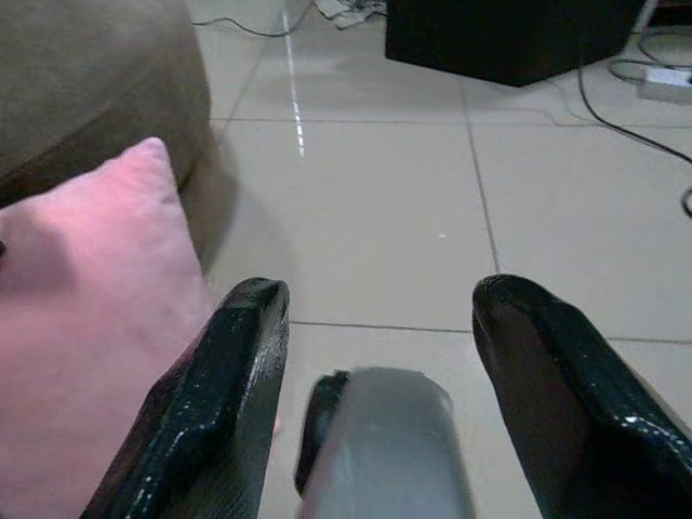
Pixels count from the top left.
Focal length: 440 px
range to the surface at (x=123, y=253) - 0.32 m
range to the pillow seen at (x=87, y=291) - 0.29 m
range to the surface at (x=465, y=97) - 1.07 m
